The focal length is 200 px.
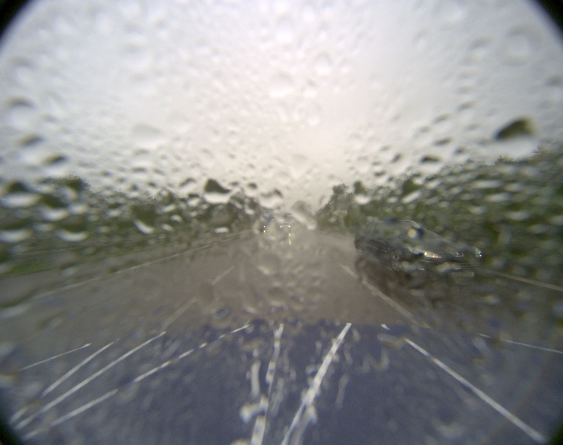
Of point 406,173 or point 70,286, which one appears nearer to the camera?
point 70,286

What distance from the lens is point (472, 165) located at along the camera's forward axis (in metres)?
34.8

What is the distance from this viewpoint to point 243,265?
7801 mm

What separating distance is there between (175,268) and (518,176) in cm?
3984

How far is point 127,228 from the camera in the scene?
1717 centimetres

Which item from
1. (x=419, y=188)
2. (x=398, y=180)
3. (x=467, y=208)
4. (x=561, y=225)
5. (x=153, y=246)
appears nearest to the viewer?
(x=561, y=225)

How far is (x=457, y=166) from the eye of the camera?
37.2 m

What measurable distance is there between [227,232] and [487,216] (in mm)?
32135

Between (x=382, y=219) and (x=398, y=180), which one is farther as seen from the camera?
(x=398, y=180)

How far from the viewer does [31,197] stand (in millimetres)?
72827

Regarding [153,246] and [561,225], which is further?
[153,246]

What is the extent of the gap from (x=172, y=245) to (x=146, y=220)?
5870mm

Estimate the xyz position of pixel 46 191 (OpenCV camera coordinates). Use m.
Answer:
(-91.19, -12.64, 76.42)

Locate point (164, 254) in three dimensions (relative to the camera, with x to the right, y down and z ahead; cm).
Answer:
(-699, 177, 1166)

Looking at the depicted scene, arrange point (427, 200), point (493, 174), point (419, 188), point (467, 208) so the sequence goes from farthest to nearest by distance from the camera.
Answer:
point (419, 188)
point (427, 200)
point (493, 174)
point (467, 208)

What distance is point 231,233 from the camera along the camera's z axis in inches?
1329

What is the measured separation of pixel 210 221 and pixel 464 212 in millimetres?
47166

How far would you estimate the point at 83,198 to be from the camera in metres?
71.9

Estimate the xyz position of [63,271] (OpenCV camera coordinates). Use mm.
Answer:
(-8785, 1884, 7943)

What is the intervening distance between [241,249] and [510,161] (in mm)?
41017

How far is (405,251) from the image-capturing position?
6.51m

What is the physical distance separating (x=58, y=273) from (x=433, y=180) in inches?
2003

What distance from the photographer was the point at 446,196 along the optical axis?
113 feet
